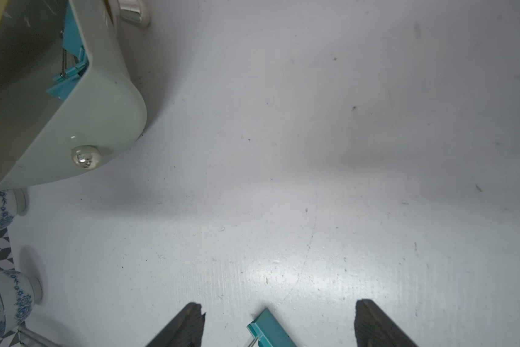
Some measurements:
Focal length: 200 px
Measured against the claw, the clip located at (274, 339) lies right.
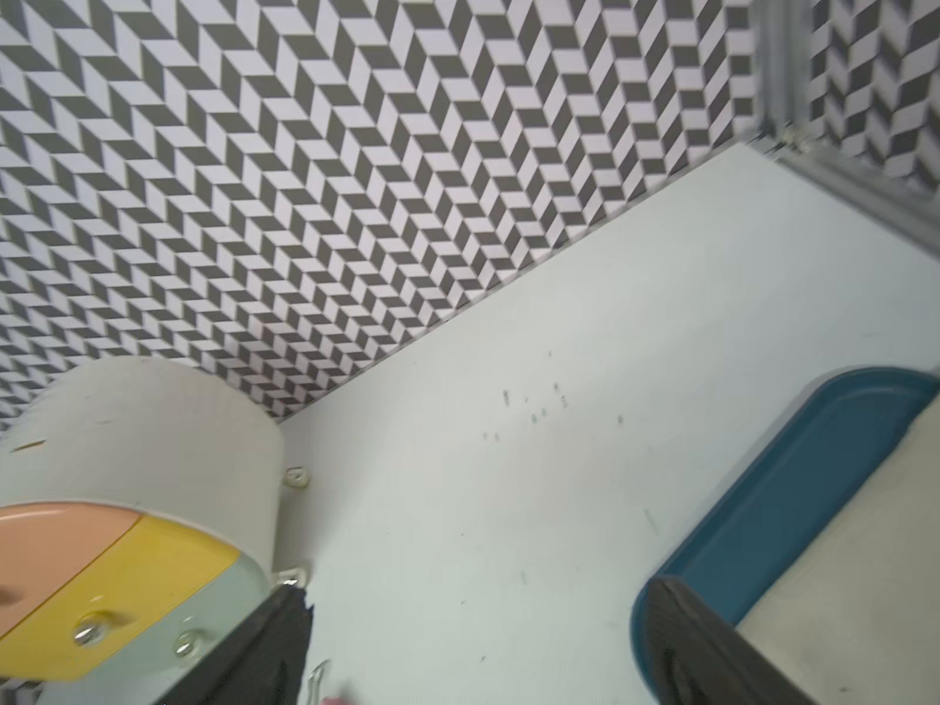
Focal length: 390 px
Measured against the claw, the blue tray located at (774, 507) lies right.
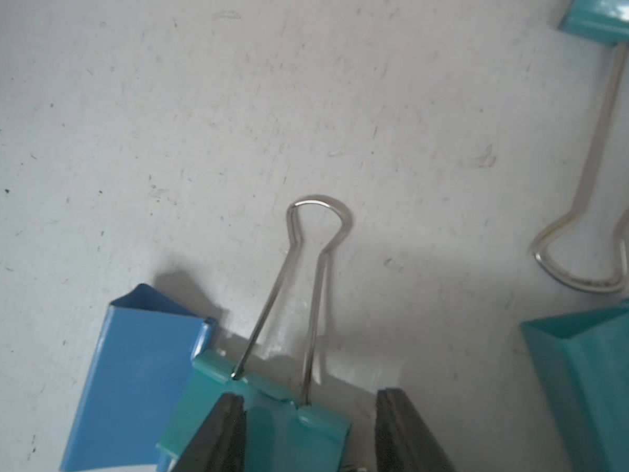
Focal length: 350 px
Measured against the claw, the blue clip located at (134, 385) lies left.
